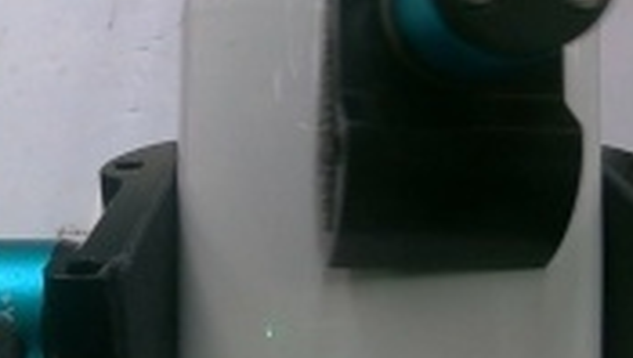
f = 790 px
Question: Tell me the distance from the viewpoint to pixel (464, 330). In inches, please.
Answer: roughly 3.6 inches

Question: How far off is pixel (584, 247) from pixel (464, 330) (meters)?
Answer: roughly 0.017 meters

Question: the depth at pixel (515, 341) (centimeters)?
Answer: roughly 9.0 centimeters

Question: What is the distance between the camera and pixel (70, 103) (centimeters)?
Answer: roughly 30.4 centimeters

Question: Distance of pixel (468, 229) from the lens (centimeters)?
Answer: roughly 8.4 centimeters

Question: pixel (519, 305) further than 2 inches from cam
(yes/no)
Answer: yes

